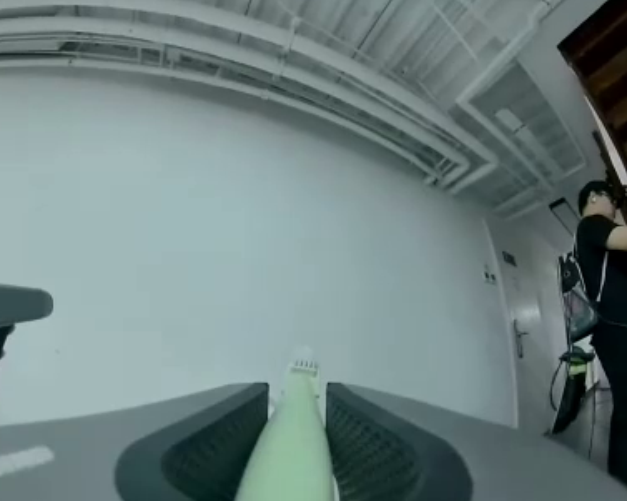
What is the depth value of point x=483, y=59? 1.22 meters
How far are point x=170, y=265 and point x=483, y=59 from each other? 2.12 meters
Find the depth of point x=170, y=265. 0.87 meters
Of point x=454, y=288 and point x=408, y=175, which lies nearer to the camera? point x=454, y=288
